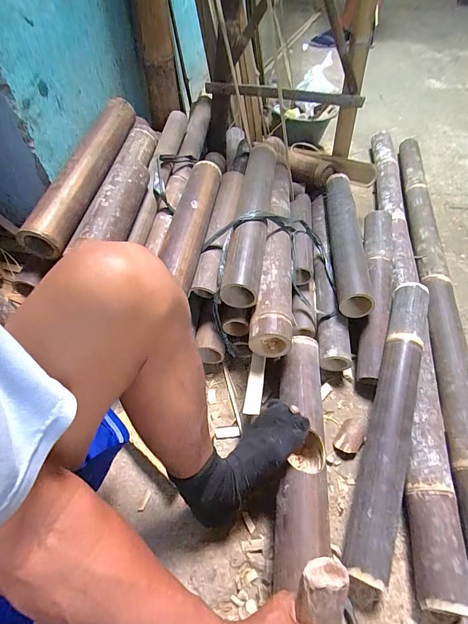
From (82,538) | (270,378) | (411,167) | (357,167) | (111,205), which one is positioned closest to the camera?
(82,538)

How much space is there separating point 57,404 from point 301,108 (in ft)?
4.30

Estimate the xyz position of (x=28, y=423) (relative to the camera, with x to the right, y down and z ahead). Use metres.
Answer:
(-0.150, 0.082, 0.241)

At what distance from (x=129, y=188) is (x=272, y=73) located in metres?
1.92

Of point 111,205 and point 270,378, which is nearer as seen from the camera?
point 111,205

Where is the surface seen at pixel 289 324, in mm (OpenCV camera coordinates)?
(108, 24, 646)

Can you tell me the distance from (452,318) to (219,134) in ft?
3.08

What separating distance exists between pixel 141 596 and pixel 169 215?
69.4 cm

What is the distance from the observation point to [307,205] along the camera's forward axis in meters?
0.97

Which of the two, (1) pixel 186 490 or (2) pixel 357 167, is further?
(2) pixel 357 167

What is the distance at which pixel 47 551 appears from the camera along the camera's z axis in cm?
26.0

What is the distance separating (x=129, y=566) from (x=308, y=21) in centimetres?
256.7

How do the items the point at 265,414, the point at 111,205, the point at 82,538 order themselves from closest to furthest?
the point at 82,538 < the point at 265,414 < the point at 111,205

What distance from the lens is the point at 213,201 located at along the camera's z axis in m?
0.82

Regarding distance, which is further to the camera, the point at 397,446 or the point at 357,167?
the point at 357,167

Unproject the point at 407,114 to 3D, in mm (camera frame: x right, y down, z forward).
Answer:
(787, -892, 1494)

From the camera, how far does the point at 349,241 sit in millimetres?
771

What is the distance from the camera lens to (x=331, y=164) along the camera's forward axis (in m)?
0.98

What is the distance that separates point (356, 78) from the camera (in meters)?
0.91

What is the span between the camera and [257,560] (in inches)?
20.83

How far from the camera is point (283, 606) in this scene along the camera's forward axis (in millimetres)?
357

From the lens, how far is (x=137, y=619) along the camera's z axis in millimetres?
279

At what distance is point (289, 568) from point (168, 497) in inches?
9.13
